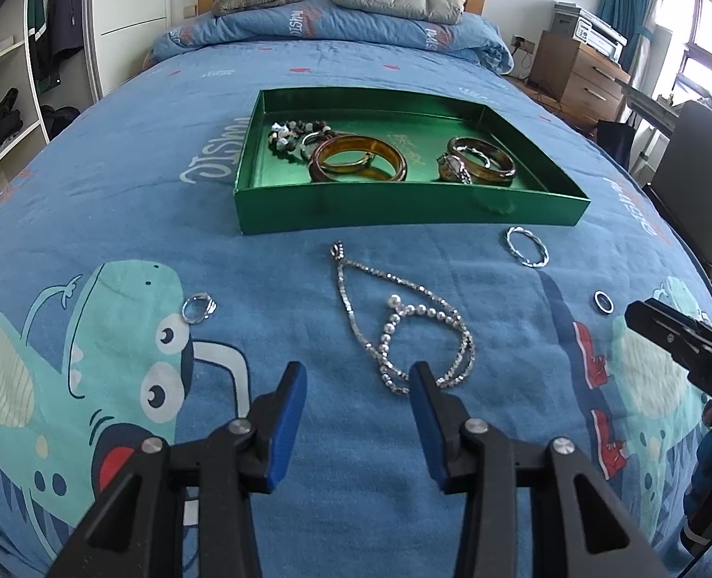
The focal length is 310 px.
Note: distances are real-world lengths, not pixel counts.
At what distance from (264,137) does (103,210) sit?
0.567ft

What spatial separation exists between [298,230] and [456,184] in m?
0.108

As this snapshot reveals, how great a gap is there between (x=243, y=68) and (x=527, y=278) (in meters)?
0.669

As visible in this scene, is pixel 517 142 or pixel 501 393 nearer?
pixel 501 393

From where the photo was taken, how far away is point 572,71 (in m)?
0.993

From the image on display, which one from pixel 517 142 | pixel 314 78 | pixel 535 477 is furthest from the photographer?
pixel 314 78

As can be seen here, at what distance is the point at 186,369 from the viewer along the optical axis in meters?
0.135

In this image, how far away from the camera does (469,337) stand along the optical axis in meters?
0.157

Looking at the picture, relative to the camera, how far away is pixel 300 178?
226 mm

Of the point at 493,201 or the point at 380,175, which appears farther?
the point at 380,175

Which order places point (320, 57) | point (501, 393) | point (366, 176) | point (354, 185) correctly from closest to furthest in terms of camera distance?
1. point (501, 393)
2. point (354, 185)
3. point (366, 176)
4. point (320, 57)

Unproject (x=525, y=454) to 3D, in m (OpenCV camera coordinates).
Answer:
(0.048, 0.047, 0.066)

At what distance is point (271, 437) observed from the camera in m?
0.072

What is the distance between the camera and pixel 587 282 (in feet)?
0.638

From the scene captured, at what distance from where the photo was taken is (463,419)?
7.9 cm

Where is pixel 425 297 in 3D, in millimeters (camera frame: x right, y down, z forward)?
(40, 5, 171)

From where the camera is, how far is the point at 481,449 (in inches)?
2.60

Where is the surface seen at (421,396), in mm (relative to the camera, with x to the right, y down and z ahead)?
(22, 35, 94)

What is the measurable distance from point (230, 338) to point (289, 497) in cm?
8.4

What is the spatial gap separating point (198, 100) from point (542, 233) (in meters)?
0.492

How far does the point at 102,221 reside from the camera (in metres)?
0.187

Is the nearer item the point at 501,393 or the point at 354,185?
the point at 501,393

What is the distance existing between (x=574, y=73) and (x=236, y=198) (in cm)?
187.2
